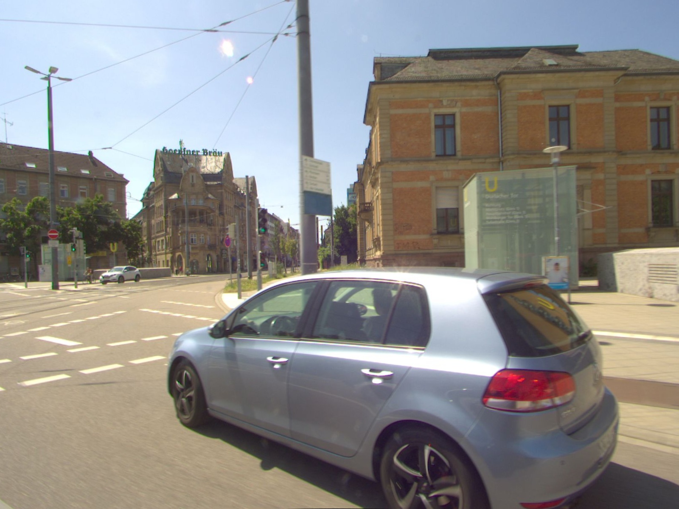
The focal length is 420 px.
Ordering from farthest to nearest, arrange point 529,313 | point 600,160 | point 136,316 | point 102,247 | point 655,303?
point 102,247 → point 600,160 → point 136,316 → point 655,303 → point 529,313

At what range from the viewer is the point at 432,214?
78.4 feet

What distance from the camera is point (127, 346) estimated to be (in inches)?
310

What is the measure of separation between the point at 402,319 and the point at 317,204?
6273 millimetres

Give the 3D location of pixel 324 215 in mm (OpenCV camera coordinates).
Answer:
(-334, -872, 9744)

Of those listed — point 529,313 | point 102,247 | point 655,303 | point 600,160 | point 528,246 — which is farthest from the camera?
point 102,247

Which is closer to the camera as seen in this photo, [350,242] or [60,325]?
[60,325]

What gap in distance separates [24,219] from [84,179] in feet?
43.2

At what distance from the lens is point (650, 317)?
8868 millimetres

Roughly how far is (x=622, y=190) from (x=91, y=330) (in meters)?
26.6

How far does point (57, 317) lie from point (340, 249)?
6058 cm

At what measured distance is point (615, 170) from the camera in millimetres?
23067

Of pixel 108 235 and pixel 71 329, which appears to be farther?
pixel 108 235

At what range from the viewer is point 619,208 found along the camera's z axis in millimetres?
23774

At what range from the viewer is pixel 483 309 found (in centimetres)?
226

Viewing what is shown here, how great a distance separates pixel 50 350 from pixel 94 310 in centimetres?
690

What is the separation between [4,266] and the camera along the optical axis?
195 feet

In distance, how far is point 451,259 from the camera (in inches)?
935

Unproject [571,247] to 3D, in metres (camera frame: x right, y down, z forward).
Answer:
(8.16, -0.22, 14.70)

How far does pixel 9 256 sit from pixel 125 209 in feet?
57.3

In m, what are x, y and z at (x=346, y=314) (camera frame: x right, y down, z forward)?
(0.05, 0.39, 2.85)

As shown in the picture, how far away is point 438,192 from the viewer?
79.2 feet
